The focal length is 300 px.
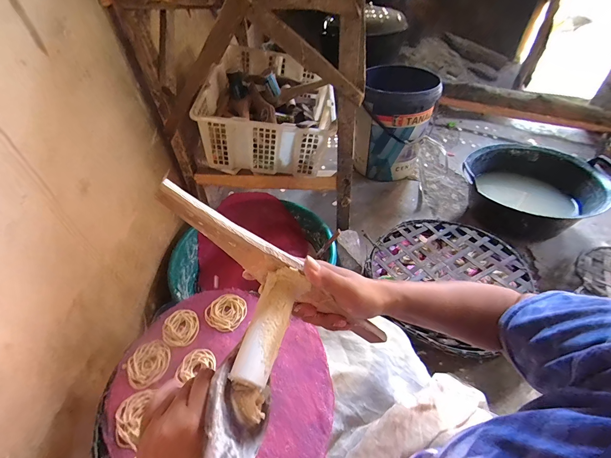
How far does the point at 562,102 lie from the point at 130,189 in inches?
80.74

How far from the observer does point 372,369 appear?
23.25 inches

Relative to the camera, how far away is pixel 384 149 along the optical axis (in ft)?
3.897

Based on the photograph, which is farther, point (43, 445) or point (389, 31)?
point (389, 31)

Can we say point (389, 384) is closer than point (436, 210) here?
Yes

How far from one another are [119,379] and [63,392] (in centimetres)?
11.3

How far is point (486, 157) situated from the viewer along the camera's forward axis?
1.183 meters

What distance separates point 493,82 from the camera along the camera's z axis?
7.398 ft

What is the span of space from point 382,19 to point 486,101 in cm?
77.6

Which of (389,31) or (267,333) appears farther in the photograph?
(389,31)

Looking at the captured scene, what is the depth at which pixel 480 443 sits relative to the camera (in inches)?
11.46

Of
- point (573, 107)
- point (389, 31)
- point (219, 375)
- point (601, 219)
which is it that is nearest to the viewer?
point (219, 375)

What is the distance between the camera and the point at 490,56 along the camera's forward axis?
2078 mm

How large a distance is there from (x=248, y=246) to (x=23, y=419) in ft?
1.576

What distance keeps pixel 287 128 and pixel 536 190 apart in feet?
3.292

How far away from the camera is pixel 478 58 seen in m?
2.131

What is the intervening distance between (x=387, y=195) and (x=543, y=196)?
56.5 centimetres

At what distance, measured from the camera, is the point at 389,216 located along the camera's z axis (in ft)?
3.732

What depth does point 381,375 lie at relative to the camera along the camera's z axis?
58.2cm

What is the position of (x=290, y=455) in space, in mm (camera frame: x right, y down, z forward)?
(-21, 315, 415)

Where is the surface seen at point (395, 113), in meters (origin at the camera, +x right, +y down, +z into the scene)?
(0.346, -0.444, 1.146)

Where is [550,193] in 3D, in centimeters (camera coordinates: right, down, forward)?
(90.9, -13.1, 110.7)

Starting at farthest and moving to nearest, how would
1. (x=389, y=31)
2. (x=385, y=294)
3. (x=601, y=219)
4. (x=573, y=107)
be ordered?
(x=389, y=31) > (x=573, y=107) > (x=601, y=219) > (x=385, y=294)
